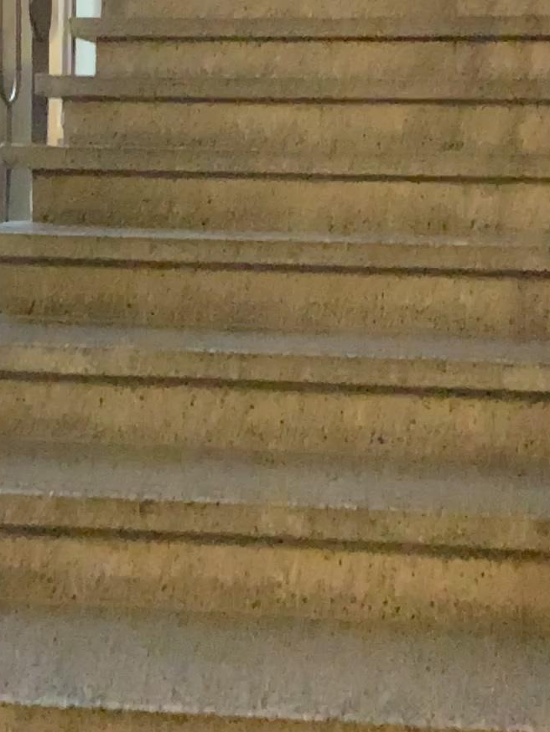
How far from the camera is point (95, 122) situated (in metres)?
2.87

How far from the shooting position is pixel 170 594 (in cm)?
189

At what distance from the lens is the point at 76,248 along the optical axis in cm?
251

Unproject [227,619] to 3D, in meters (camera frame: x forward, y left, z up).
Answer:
(1.88, 0.07, -0.35)

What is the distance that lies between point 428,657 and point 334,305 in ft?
2.37

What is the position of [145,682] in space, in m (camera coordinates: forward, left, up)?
(1.67, 0.16, -0.38)

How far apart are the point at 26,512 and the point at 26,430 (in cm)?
25

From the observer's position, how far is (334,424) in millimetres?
2102

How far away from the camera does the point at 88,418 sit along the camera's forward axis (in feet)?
6.99

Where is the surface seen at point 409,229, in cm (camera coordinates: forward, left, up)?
(252, -25, 26)

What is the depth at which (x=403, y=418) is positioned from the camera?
2102 mm

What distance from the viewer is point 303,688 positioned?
5.46 ft

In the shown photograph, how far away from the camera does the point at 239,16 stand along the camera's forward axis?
132 inches

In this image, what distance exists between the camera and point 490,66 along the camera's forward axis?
3.12 m
